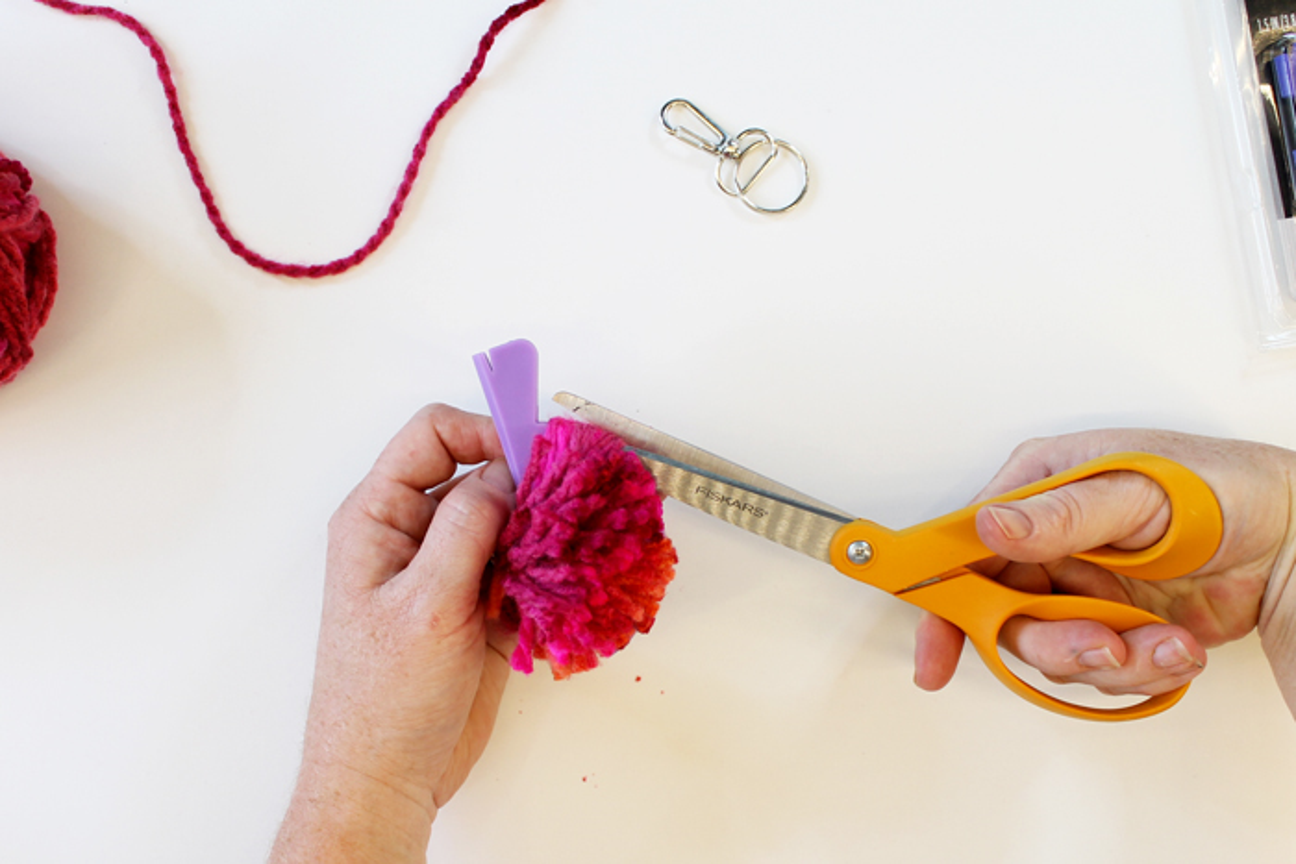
1. How wide does the hand have to open to take the metal keychain hardware? Reply in plain English.
The metal keychain hardware is approximately 0.022 m in width.
2. Using depth, how far is the scissors blade near (687, 452) from the purple plastic pom pom maker near (513, 398)? Reply in plain English.
As the crow flies, the scissors blade near (687, 452) to the purple plastic pom pom maker near (513, 398) is 0.056 m.
3. who is bigger, the scissors near (937, 543) or the metal keychain hardware? Reply in plain English.
Physically, out of the metal keychain hardware and the scissors near (937, 543), the larger is the scissors.
4. Give me a length estimate for the scissors blade near (687, 452). Reply in plain English.
A ruler laid along the scissors blade near (687, 452) would read about 0.099 m.
5. what depth is the purple plastic pom pom maker at
Reply in plain English.
The purple plastic pom pom maker lies at roughly 0.303 m from the camera.
6. Please report the distance between the lens and the metal keychain hardware. Reply in plain English.
As far as I can tell, the metal keychain hardware is 0.361 m from the camera.
7. Tell me the distance between the camera and the scissors blade near (687, 452). Reply in plain English.
In camera coordinates, the scissors blade near (687, 452) has a depth of 0.316 m.
